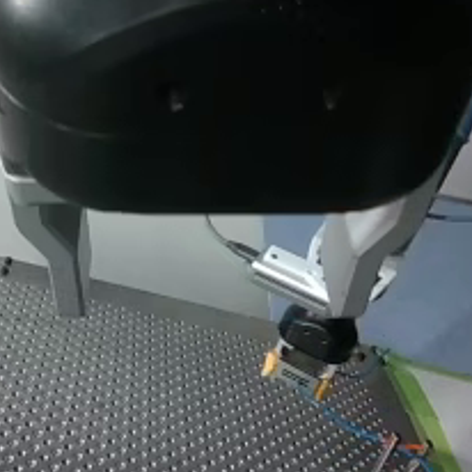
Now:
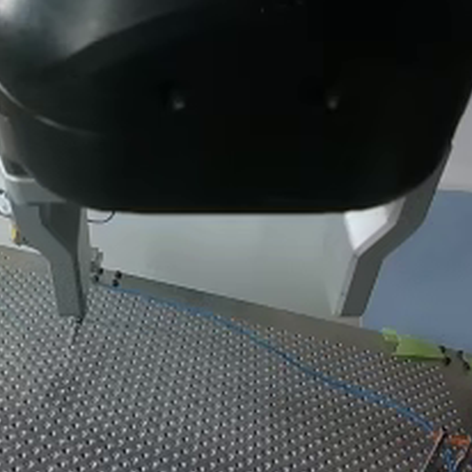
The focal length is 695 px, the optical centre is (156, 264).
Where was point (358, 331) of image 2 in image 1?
[269, 324]
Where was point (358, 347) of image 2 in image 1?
[273, 342]
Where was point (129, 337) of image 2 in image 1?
[21, 332]
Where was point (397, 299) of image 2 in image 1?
hidden
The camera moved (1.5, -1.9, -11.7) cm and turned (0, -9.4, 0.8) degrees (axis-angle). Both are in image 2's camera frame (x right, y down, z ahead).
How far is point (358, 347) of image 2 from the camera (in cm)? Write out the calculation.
Match in image 1: (273, 342)
Lens distortion: small
With the camera's turn undone = (273, 342) rotated by (0, 9.4, -0.8) degrees = (396, 343)
Shift in x = 396 - 358 = 38 px
Pixels from centre = 396 - 156 = 240 px
Depth = (focal length · move right - pixels from centre · move ahead) / shift = (695 · 1.5 - 240 · (-11.7)) / 38 = (1042.5 - (-2808)) / 38 = 3850.5 / 38 = 101.3 cm
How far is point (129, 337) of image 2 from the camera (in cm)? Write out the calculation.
Match in image 1: (21, 332)
Lens distortion: small
With the camera's turn undone = (21, 332) rotated by (0, 9.4, -0.8) degrees = (138, 332)
Shift in x = 138 - 129 = 9 px, too small to triangulate
Depth ≈ 92.2 cm
